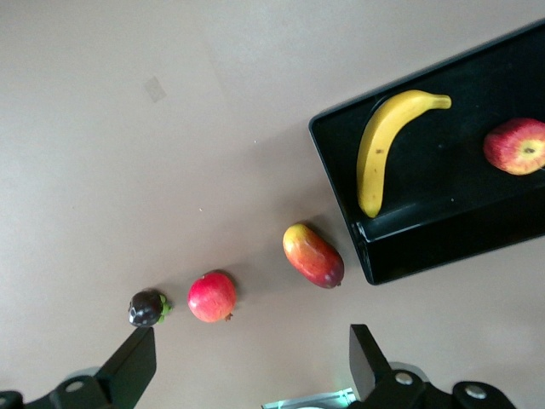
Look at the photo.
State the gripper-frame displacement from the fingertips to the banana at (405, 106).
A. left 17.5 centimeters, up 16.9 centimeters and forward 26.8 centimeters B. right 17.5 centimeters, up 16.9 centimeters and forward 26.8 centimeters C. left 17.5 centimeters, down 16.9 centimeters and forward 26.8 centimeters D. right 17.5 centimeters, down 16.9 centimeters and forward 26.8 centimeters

B

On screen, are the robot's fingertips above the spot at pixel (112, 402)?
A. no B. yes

B

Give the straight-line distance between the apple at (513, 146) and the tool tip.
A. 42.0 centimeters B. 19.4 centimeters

A

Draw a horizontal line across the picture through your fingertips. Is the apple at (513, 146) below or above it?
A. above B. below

A

